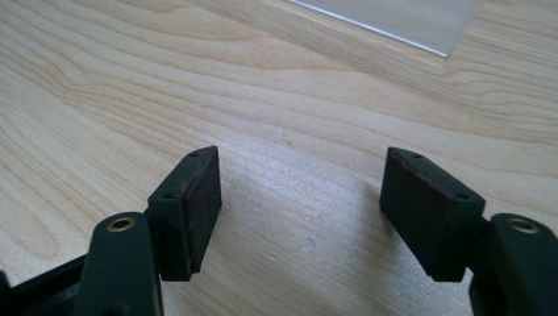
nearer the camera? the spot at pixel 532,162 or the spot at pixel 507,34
the spot at pixel 532,162
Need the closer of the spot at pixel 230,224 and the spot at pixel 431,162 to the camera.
the spot at pixel 431,162
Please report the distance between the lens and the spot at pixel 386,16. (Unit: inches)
6.2 in
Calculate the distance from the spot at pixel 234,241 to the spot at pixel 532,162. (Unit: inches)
4.8 in
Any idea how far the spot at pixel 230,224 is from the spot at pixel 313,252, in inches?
1.2 in
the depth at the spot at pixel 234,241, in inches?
3.9 in
